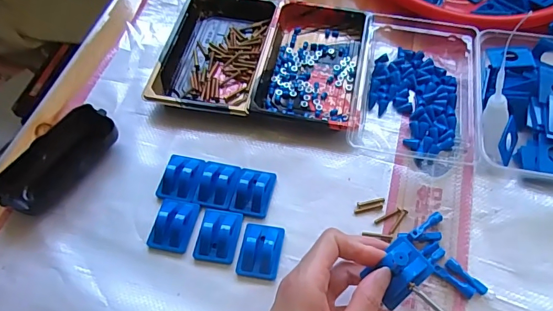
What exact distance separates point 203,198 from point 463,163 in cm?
24.8

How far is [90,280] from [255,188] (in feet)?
0.504

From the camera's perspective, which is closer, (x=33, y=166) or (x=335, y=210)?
(x=335, y=210)

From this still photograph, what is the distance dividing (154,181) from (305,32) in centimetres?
23.9

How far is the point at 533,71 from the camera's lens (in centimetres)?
39.9

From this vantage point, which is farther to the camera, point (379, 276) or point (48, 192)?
point (48, 192)

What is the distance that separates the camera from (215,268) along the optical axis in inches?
14.30

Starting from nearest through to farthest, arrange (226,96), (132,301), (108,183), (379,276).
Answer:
(379,276) → (132,301) → (108,183) → (226,96)

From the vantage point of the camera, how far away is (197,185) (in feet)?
1.284

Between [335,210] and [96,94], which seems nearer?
[335,210]

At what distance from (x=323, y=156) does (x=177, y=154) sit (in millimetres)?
142

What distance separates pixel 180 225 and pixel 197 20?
26.5 centimetres

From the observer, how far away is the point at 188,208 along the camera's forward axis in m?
0.384

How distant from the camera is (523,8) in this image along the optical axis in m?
0.452

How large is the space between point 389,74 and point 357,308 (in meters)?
0.262

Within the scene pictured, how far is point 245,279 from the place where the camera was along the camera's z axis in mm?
356

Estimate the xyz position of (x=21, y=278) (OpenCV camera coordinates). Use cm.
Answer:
(-21.0, 10.2, 37.4)

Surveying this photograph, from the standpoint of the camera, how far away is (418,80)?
435mm

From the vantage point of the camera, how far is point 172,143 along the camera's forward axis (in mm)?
427

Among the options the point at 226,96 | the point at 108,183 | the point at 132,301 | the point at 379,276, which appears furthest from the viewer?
the point at 226,96

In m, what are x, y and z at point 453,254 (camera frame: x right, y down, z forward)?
(0.151, 0.084, 0.343)

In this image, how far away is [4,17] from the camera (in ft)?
3.486

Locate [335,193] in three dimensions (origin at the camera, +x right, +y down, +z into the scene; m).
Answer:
(0.055, 0.035, 0.382)
